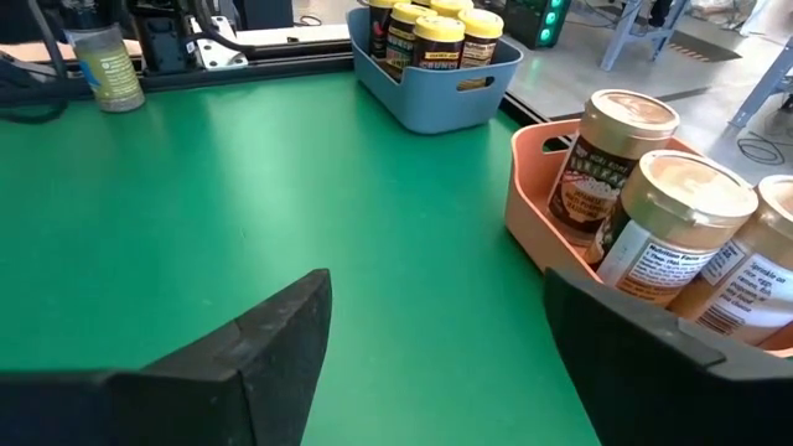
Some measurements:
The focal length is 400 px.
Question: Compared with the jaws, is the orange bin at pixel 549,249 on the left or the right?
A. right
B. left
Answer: A

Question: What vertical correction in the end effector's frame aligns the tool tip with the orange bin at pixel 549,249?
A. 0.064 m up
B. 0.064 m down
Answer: B

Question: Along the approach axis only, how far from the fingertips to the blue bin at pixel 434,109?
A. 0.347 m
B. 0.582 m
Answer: A

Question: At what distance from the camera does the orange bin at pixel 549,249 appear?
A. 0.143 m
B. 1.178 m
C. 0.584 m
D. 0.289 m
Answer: D

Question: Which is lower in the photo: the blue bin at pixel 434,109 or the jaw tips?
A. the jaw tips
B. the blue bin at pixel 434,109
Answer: A

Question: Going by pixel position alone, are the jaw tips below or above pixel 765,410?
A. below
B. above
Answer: B

